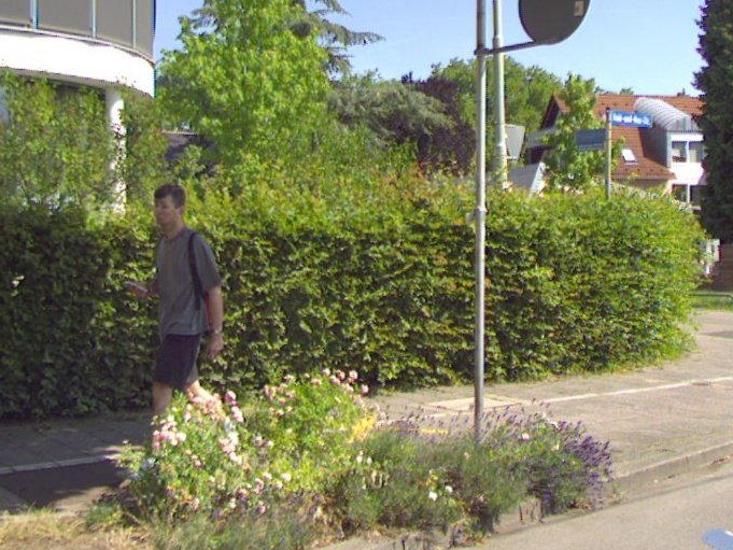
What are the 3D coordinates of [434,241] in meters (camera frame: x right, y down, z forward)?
(0.66, -0.32, 10.68)

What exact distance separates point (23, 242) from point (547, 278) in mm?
5837

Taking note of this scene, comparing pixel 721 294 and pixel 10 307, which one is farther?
pixel 721 294

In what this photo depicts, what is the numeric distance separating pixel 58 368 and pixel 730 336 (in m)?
11.9

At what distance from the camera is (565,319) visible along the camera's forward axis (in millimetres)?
11949

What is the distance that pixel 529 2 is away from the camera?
7.03 metres

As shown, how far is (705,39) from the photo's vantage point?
1948 inches

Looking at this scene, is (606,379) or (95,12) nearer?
(606,379)

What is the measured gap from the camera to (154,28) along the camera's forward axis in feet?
64.6

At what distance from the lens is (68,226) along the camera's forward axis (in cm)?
829

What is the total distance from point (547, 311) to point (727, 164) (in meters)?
39.2

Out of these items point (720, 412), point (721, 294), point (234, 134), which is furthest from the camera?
point (721, 294)

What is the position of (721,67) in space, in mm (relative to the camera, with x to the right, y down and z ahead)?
(15326, -8732, 47230)

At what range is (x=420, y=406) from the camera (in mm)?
9404

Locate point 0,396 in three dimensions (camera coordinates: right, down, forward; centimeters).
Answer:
(-282, 90, 809)

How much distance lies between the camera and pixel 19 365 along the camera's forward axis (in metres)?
8.20

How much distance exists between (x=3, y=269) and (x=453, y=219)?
14.9ft

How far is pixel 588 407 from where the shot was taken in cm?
959

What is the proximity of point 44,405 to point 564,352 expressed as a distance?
5.96 m

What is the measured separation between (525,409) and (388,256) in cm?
198

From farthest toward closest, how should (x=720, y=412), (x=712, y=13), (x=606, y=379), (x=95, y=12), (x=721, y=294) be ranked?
(x=712, y=13)
(x=721, y=294)
(x=95, y=12)
(x=606, y=379)
(x=720, y=412)

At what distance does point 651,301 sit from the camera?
13217mm

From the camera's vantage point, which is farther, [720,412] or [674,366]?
[674,366]
